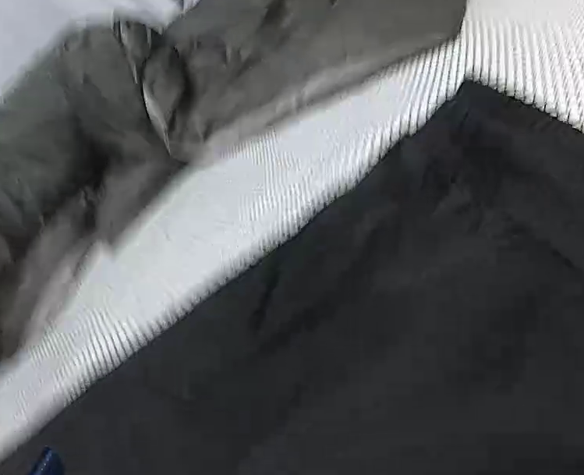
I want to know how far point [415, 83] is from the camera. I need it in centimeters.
approximately 41.6 centimeters
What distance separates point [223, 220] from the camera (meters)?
approximately 0.495 meters
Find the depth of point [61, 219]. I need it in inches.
approximately 31.5 inches
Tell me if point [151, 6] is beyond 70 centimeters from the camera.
yes
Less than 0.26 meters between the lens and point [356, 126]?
no
